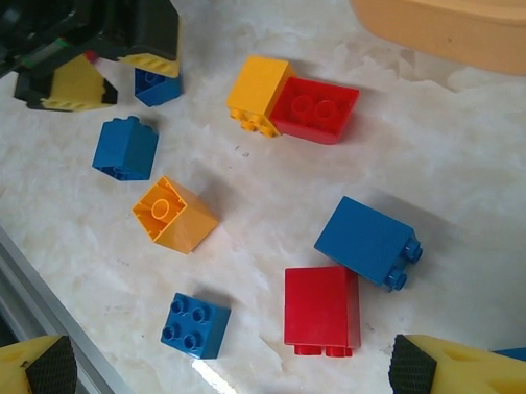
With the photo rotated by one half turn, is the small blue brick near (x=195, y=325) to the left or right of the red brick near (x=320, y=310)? right
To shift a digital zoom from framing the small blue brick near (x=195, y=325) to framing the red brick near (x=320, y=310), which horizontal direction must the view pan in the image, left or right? right
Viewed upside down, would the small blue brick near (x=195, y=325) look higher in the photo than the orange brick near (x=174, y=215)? yes
